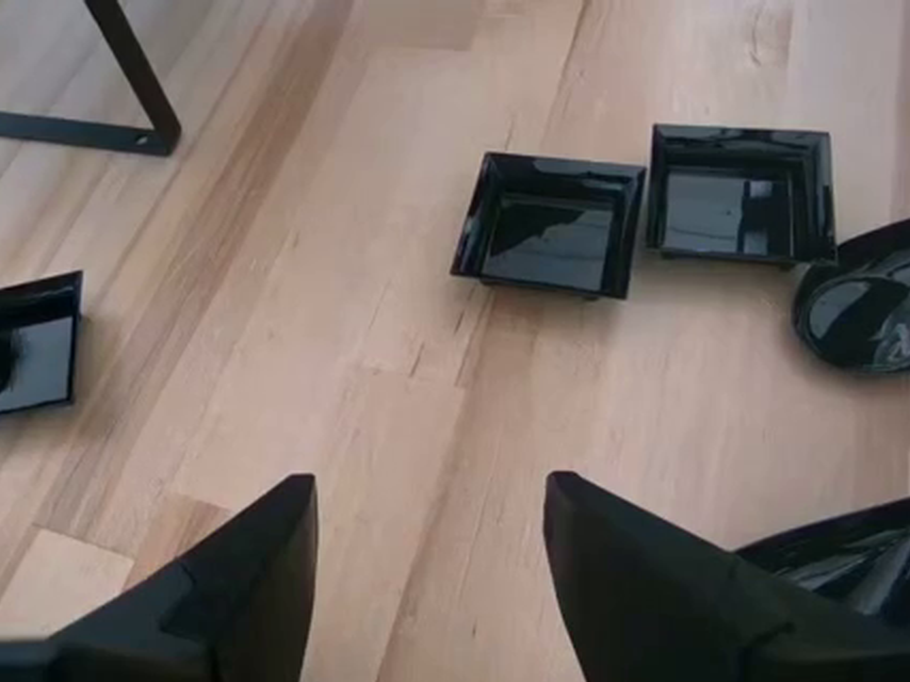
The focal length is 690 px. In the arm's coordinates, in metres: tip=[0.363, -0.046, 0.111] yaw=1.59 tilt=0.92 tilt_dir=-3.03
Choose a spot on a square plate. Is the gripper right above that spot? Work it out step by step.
Square plate: at (1, 374)
Going straight down, the gripper lands at: (457, 659)
Offset right in the picture ≈ -0.178 m
Offset up in the picture ≈ 0.114 m
Picture right, in the arm's axes = (cos(yaw), sin(yaw)) = (cos(1.59), sin(1.59)) = (-0.019, 1.000)
Picture up, in the arm's axes = (-sin(yaw), cos(yaw)) = (-1.000, -0.019)
Move = offset right * picture right + offset up * picture up = -0.178 * (-0.019, 1.000) + 0.114 * (-1.000, -0.019) = (-0.111, -0.180) m
Target = tip + move = (0.363, -0.046) + (-0.111, -0.180) = (0.252, -0.226) m
Distance to move = sqrt((-0.111)^2 + (-0.180)^2) = 0.211 m
Lined up (within 0.02 m)? 0.211 >= 0.02, so no
